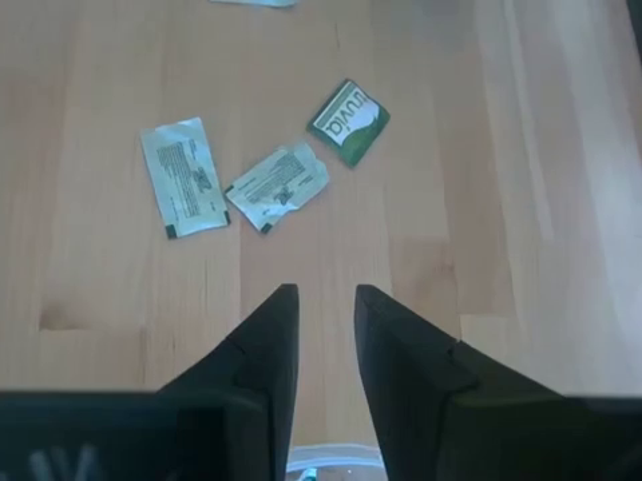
[INFO] depth of the surface at (84,62): 22 cm
[INFO] the surface at (142,242) observed depth: 21 cm
[INFO] est. distance the surface at (142,242) to the surface at (369,229): 13 cm
[INFO] the surface at (607,190) distance from viewpoint: 37 cm
[INFO] camera depth of the surface at (369,229): 27 cm
